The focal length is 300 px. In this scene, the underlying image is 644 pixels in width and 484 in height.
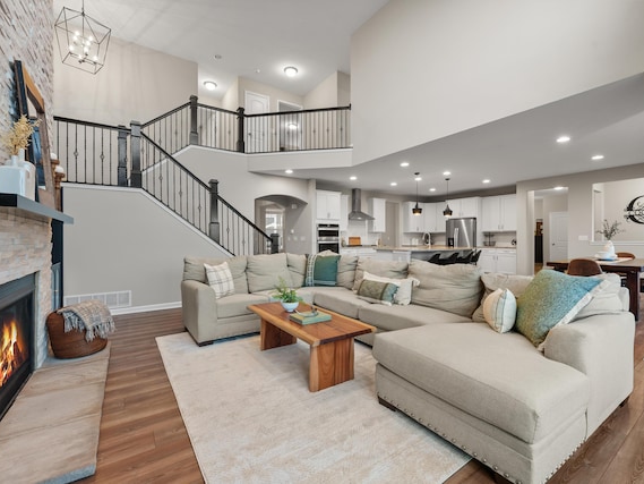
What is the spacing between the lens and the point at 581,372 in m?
1.58

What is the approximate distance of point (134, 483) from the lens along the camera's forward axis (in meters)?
1.43

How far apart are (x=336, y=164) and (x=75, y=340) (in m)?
5.05

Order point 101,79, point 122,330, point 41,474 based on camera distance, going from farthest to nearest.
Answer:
1. point 101,79
2. point 122,330
3. point 41,474

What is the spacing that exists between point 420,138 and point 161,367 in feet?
14.8

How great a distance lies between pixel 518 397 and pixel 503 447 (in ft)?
0.92

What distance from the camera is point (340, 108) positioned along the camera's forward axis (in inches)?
245

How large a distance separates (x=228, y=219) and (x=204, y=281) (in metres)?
2.48

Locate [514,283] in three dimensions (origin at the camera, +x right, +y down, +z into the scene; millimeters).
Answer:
(1574, 343, 2529)

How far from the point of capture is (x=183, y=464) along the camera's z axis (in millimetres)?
1567

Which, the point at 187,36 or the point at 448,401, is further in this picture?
the point at 187,36

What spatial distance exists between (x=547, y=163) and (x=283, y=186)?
5539mm

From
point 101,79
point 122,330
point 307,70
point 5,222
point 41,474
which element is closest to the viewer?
point 41,474

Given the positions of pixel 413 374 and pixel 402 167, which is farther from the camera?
pixel 402 167

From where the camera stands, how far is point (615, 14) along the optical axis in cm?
293

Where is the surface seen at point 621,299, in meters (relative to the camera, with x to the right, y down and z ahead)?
(2.05, 0.39, 2.12)

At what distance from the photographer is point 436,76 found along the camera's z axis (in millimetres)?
4460

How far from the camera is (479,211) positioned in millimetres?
9329

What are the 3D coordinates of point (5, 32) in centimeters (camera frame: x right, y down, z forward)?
(-201, -133, 190)

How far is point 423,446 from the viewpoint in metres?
1.70

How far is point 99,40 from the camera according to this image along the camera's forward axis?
20.4 ft

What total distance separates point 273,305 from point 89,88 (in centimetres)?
621

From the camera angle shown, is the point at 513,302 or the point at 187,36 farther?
the point at 187,36
